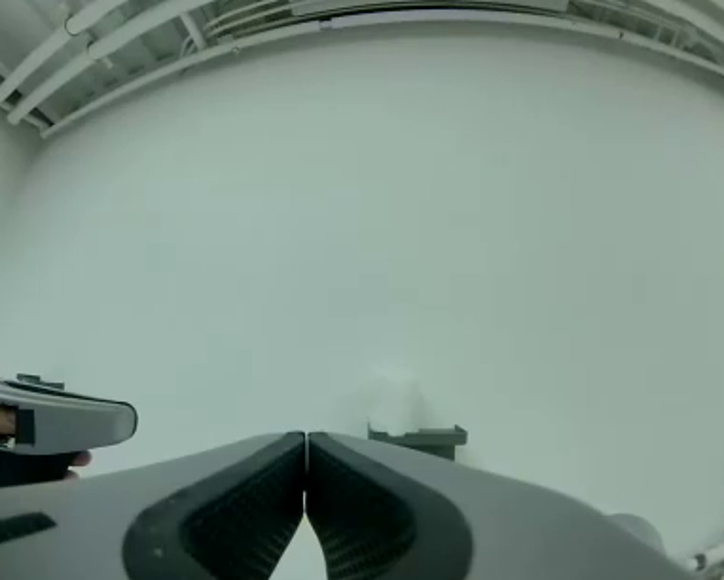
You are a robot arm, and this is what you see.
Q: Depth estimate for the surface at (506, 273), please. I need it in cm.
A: Roughly 62 centimeters
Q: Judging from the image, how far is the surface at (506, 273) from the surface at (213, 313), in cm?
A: Roughly 69 centimeters
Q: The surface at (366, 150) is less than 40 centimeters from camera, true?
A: No
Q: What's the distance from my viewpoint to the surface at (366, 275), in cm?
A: Roughly 64 centimeters
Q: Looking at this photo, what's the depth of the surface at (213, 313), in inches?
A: Roughly 25 inches
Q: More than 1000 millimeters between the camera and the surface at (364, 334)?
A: No
